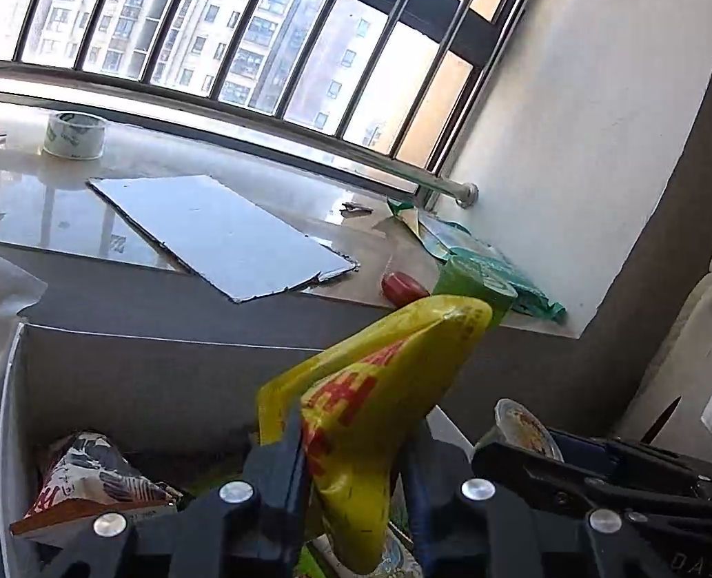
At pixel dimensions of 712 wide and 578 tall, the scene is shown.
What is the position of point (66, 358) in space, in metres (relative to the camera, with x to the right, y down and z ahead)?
(-0.180, 0.042, 0.217)

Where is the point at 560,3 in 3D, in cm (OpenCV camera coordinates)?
(49.0, -69.6, 76.4)

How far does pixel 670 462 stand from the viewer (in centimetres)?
15.2

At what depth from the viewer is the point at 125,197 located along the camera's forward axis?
409mm

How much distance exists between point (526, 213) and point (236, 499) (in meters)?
0.86

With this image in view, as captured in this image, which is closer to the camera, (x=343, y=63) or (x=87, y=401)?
(x=87, y=401)

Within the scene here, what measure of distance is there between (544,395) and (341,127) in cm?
64.0

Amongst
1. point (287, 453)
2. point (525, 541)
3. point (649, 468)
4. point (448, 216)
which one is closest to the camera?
point (525, 541)

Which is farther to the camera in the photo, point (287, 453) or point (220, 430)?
point (220, 430)

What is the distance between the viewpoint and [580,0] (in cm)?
71.4

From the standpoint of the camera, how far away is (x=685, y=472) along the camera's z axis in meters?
0.14

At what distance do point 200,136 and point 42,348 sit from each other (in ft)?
2.22

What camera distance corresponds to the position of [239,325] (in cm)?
31.2

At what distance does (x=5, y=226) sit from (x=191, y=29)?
49.3 centimetres

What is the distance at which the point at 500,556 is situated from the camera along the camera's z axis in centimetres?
5.9

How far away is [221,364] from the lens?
0.28 m

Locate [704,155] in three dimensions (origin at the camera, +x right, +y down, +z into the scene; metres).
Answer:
(0.640, -0.253, 0.555)

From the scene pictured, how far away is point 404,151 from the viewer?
92.3 centimetres

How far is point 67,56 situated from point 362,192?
67.3 centimetres

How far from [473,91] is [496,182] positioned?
0.23 m

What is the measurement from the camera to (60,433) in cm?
23.6

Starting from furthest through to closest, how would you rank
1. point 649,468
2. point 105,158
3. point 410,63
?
point 410,63, point 105,158, point 649,468

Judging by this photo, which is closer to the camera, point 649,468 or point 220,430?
point 649,468
